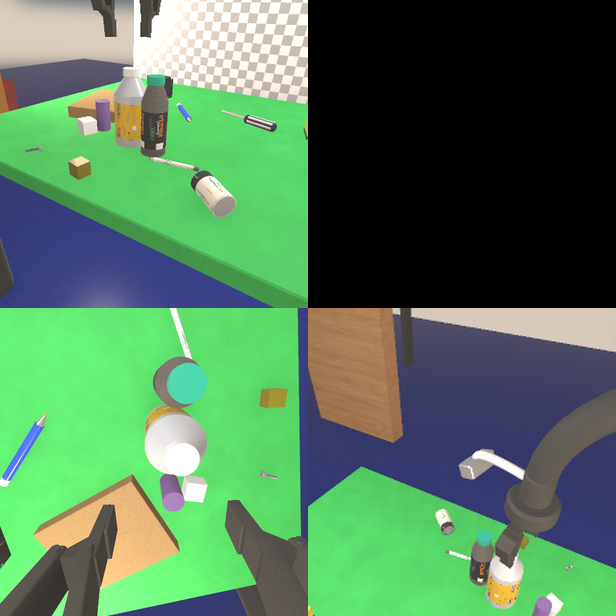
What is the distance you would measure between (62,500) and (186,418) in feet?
0.824

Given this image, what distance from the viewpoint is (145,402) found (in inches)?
12.00

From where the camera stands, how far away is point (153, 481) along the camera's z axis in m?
0.348

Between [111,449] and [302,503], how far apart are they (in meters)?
1.202

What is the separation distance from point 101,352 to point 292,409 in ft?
0.907

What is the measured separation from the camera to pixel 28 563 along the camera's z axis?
0.397m

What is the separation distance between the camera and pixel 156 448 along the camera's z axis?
0.210m

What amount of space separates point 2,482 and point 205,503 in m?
0.316

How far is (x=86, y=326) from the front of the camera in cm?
27.0

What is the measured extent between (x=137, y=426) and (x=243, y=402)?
154 mm

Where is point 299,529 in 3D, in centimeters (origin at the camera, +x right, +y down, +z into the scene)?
(26.0, 12.2, 39.1)

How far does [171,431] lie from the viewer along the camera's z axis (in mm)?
203

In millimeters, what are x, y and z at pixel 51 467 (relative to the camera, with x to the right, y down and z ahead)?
(-157, 9, 334)

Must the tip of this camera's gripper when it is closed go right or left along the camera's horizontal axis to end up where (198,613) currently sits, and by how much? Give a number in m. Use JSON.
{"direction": "right", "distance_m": 0.275}

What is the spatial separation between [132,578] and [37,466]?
0.272 meters

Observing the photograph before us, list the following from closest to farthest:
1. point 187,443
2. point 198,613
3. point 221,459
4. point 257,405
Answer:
point 187,443 < point 257,405 < point 221,459 < point 198,613

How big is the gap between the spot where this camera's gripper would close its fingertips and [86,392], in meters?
0.224

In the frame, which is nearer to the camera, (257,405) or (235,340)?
(235,340)

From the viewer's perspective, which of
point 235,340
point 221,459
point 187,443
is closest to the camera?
point 187,443

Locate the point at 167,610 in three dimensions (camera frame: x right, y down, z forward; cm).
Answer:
(8.6, 94.8, 139.6)

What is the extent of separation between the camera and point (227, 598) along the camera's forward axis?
1.377 metres

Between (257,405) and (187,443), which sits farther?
(257,405)

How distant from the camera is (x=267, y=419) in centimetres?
31.9

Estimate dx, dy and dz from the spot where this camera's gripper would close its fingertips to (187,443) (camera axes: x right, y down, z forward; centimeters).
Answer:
(1.6, -5.2, 3.3)

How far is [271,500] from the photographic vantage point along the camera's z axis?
1.205ft

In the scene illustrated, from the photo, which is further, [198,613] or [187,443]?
[198,613]
